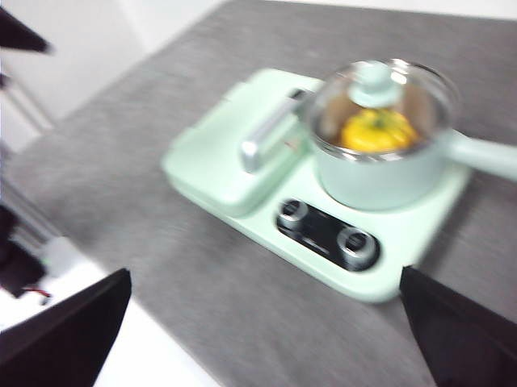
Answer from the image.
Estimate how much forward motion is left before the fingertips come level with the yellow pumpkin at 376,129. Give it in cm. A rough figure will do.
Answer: ~32 cm.
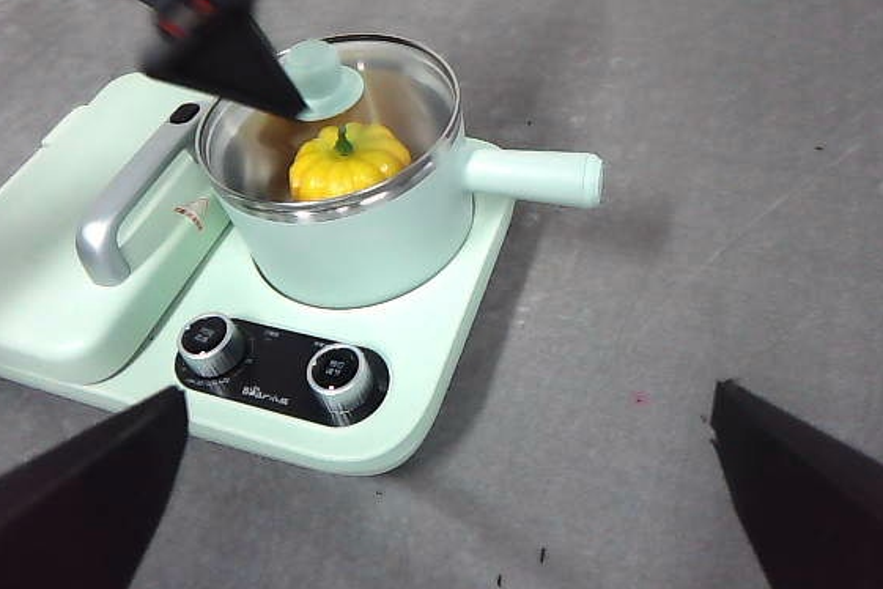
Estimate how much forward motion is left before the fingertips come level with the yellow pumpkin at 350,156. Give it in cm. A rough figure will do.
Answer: ~34 cm.
